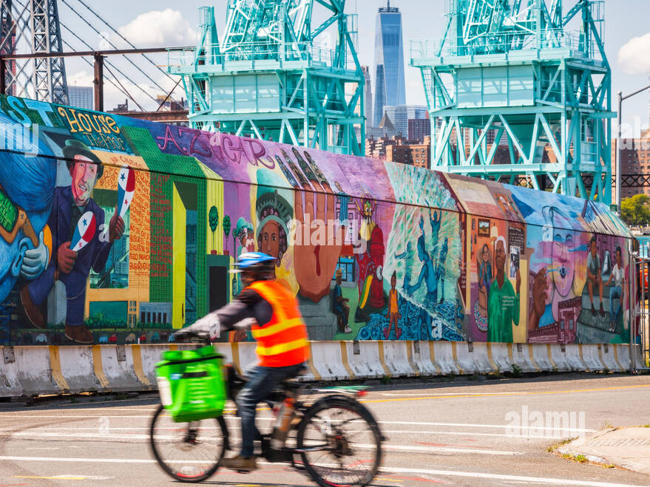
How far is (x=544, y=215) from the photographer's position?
34424mm

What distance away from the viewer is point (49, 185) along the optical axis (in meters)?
19.5

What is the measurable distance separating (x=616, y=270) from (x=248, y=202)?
1861 cm

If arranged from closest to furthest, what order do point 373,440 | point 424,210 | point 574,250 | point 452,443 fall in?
point 373,440, point 452,443, point 424,210, point 574,250

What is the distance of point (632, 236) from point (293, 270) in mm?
19799

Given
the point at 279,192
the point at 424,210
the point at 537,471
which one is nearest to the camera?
the point at 537,471

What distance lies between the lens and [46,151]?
19506 mm

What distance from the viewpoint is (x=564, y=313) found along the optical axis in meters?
34.9

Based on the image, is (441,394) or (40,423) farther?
(441,394)

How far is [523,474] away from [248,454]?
2.87 metres

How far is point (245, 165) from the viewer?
24144 mm

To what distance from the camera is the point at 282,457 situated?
8643 millimetres

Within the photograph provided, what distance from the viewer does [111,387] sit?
18.3 meters

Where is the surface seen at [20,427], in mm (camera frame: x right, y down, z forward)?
(-3731, 2255, 13114)

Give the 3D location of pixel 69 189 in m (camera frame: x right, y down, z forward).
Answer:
(-4.71, -1.00, 19.86)

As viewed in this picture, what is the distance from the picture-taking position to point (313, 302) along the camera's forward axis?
2532 centimetres

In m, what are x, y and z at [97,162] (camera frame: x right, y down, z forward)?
(-4.33, -1.53, 20.47)

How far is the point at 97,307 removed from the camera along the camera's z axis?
20.2m

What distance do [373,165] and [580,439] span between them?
52.5 ft

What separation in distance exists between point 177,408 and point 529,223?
1023 inches

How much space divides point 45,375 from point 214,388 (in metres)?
9.34

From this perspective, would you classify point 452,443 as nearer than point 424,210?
Yes

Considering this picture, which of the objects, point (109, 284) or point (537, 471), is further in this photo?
point (109, 284)
